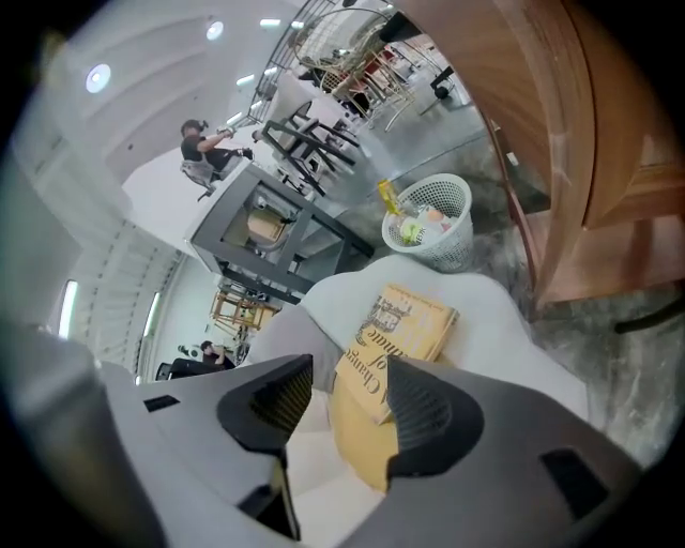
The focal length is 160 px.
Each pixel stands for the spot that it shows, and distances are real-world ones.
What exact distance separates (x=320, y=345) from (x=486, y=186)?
0.793 m

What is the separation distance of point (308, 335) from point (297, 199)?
0.589 meters

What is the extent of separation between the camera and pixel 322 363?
0.470 m

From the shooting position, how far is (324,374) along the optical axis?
46.4 cm

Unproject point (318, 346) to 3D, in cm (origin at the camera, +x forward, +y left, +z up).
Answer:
(48.5, 8.9, -22.5)

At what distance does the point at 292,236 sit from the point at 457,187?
64.4cm

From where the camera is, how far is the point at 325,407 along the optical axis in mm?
410

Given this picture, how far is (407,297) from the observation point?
32.4cm

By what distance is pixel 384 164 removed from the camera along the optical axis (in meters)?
0.697

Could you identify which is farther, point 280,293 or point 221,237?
point 280,293

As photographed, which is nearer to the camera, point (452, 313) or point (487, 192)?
point (452, 313)

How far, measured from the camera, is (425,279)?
372 mm

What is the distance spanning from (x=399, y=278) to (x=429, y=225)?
0.204 meters

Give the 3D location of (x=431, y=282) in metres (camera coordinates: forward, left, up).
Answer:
(0.359, -0.203, -0.016)

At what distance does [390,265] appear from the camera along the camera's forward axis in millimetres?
460

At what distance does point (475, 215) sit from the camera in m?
0.568

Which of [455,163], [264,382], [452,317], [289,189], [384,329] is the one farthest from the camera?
[289,189]

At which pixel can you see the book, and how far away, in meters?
(412, 320), 0.290 meters
